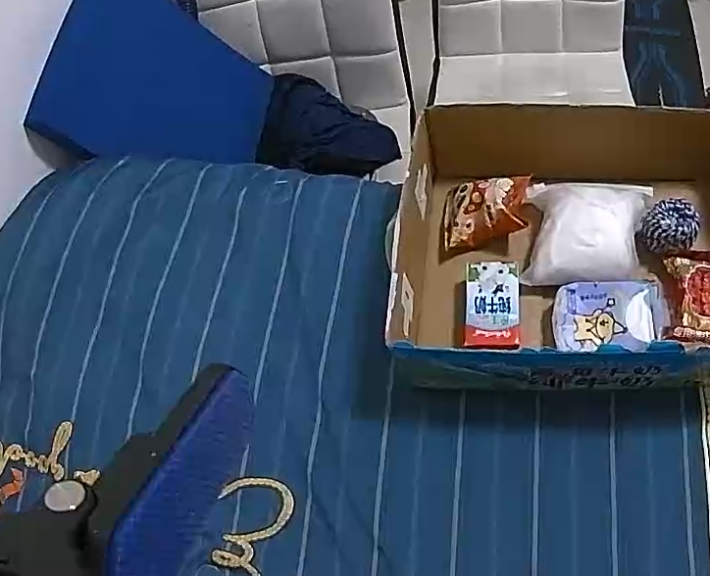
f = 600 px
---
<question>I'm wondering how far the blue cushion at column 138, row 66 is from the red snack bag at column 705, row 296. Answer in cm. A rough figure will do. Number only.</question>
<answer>80</answer>
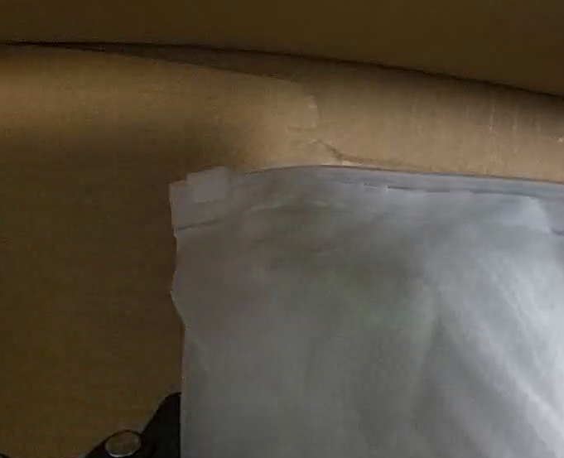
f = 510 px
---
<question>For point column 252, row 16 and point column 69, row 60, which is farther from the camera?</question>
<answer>point column 69, row 60</answer>
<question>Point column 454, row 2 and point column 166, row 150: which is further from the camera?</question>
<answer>point column 166, row 150</answer>
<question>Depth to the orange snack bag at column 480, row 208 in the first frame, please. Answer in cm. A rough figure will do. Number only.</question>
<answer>57</answer>
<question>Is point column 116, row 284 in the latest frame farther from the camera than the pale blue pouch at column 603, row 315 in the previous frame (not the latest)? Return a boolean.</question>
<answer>false</answer>
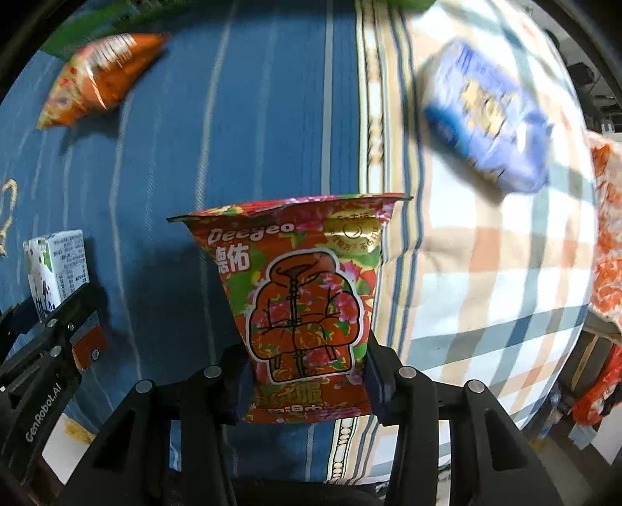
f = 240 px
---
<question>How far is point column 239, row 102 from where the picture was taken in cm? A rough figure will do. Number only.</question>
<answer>13</answer>
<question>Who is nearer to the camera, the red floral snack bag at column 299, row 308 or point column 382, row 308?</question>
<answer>red floral snack bag at column 299, row 308</answer>
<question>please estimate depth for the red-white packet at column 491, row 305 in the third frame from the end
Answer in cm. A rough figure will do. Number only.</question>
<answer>53</answer>
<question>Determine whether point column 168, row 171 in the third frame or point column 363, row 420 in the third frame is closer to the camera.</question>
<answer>point column 168, row 171 in the third frame</answer>
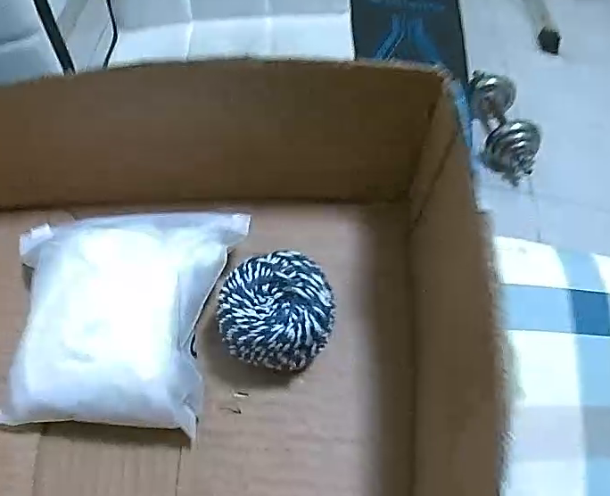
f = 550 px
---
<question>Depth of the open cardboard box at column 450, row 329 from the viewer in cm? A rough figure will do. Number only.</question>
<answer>22</answer>
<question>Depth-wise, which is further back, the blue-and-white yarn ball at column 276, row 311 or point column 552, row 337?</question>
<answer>point column 552, row 337</answer>
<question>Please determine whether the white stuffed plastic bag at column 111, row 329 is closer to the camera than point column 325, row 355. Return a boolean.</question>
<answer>true</answer>
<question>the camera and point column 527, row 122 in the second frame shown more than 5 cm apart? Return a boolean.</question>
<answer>true</answer>
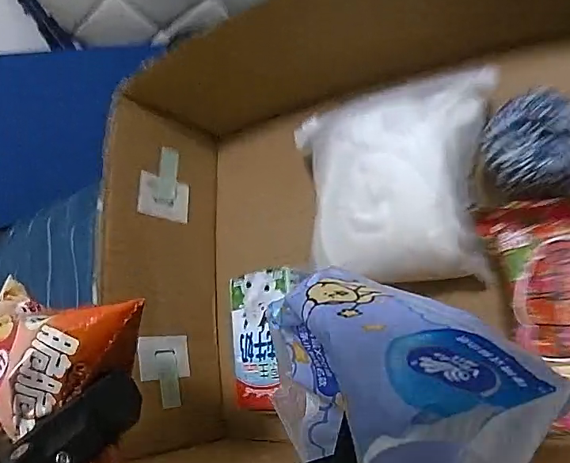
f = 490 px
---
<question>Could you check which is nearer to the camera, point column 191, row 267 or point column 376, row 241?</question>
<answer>point column 376, row 241</answer>
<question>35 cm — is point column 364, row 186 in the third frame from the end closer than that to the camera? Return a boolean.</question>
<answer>true</answer>
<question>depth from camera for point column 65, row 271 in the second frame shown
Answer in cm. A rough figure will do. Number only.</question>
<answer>15</answer>
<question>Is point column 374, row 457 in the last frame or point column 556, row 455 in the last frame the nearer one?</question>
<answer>point column 374, row 457 in the last frame</answer>
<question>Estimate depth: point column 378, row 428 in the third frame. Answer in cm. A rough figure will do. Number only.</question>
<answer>18</answer>
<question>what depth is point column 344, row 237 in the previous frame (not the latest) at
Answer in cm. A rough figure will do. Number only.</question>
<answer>31</answer>
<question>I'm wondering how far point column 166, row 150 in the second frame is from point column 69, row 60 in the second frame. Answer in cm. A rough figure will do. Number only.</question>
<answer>4</answer>
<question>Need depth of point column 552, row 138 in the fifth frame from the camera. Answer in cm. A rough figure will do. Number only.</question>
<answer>18</answer>
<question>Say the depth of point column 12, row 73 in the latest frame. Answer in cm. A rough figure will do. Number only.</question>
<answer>68</answer>
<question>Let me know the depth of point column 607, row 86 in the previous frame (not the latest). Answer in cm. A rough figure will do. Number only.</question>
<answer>146</answer>
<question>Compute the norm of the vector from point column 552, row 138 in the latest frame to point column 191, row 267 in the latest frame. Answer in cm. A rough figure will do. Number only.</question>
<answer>26</answer>
